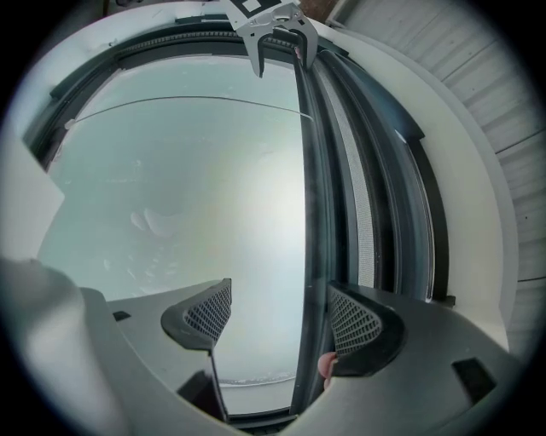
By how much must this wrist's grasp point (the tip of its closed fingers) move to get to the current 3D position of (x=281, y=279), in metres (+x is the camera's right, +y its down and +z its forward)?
(0.014, 0.025, 0.048)

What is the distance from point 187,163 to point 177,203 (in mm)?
61

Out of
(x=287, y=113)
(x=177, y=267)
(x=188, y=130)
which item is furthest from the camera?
(x=287, y=113)

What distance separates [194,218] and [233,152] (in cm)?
11.2

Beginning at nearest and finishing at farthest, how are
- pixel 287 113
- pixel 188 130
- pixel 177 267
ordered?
1. pixel 177 267
2. pixel 188 130
3. pixel 287 113

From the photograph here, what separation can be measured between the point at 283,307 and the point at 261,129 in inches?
10.77

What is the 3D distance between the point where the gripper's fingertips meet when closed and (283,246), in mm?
59

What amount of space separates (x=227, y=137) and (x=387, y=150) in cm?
22.4

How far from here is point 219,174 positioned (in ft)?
0.55

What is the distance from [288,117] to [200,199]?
211mm

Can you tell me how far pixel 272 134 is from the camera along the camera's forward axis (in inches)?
7.52

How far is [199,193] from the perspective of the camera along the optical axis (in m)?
0.16

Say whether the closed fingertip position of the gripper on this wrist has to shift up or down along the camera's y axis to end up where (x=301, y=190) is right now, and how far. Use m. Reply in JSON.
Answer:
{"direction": "up", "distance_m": 0.093}

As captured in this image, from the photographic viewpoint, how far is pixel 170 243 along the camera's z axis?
0.15 meters

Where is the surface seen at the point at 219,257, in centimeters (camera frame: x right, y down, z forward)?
(-7.1, 4.9, 15.2)

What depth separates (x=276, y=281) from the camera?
0.15 metres

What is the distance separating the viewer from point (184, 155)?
0.527 ft

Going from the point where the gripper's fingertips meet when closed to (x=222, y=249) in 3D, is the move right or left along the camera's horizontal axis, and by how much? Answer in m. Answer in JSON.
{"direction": "left", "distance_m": 0.061}

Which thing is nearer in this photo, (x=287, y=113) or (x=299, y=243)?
(x=299, y=243)

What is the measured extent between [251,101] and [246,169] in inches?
6.58

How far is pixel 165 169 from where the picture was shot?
0.15 m

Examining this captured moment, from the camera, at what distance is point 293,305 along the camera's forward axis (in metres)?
0.15

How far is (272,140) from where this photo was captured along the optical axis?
0.19 meters

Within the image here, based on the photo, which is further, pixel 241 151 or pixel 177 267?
pixel 241 151

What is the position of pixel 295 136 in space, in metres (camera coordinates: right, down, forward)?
(0.033, -0.138, 0.193)

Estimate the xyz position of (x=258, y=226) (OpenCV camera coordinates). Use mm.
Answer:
(-22, 9, 161)
